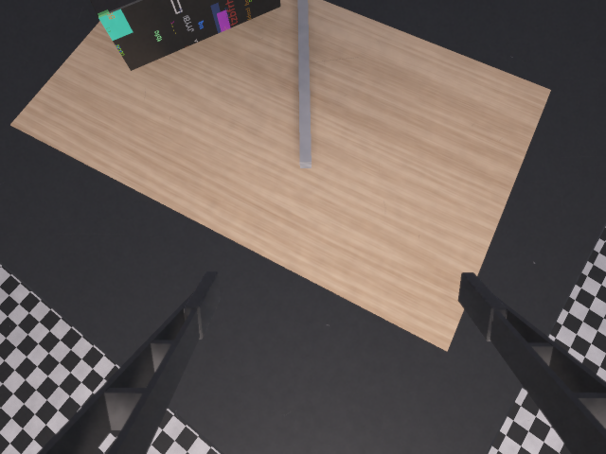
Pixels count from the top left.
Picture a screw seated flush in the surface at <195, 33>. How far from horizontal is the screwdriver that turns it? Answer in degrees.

0°

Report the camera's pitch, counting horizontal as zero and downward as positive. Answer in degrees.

72°

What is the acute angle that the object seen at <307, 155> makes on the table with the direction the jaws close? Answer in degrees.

89°

